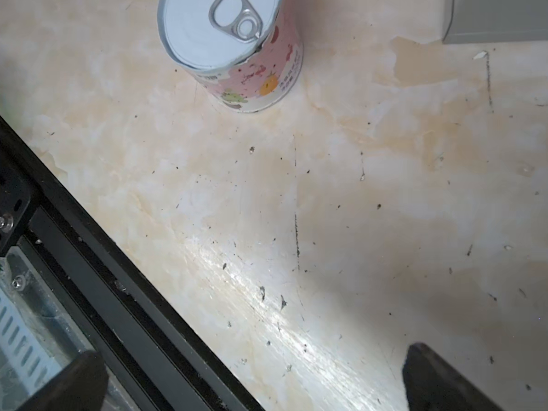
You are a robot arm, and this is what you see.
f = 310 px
Input: You're looking through the wrist camera. How would you move to aim straight at the pink-labelled short can? Measure in cm. No need to be exact. Spell it out.
Output: Left by one centimetre / up by eight centimetres
Input: Looking down the gripper's axis, how far ahead of the tips is the pink-labelled short can? Measure in cm. No need to be exact. Spell it out.
Output: Twelve centimetres
